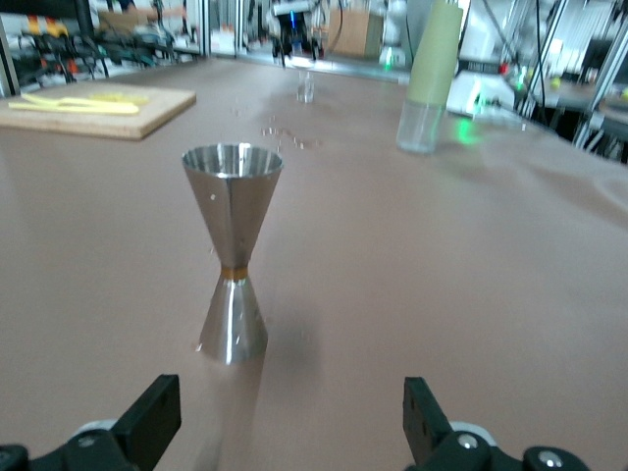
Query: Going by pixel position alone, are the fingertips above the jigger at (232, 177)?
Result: No.
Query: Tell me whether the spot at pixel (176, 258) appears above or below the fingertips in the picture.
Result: The spot at pixel (176, 258) appears above the fingertips in the picture.
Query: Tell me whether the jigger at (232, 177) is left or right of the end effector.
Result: The jigger? left.
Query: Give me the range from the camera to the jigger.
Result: Roughly 15.7cm from the viewpoint.
